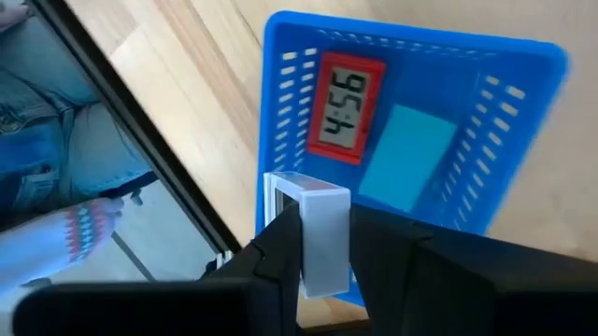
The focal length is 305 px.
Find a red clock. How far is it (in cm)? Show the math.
Location: (341, 107)
Opposite edges: (329, 158), (355, 56)
Span in the image = sqrt((355 - 329)^2 + (158 - 56)^2) = 105 px
Actual span ≈ 6.3 cm
Distance from the camera = focal length * actual span / span in the image = 305 * 6.3 / 105 = 18.3 cm
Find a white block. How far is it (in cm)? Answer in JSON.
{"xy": [322, 234], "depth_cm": 9.2}
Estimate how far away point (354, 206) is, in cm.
9.8
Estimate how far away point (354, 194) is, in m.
0.21
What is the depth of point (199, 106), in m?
0.23
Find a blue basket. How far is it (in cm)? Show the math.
Location: (524, 112)
Opposite edges: (260, 122), (536, 133)
Span in the image = sqrt((536 - 260)^2 + (133 - 122)^2) = 276 px
Actual span ≈ 11.5 cm
Distance from the camera = focal length * actual span / span in the image = 305 * 11.5 / 276 = 12.7 cm
